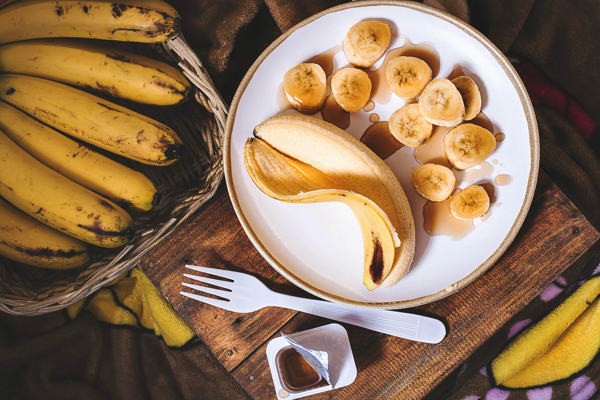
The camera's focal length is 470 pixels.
Q1. Guess the length of the fork handle located at 373,318. A rough figure will do.
A1. Estimated 107 mm.

Q2. Not the length, the width: how wide is the sliced banana round located at 306,87? A rough figure will do.
A2. 25 mm, roughly.

Q3. What is the maximum extent of the white plastic fork located at 266,297? A rough figure will do.
A3. Maybe 170 mm.

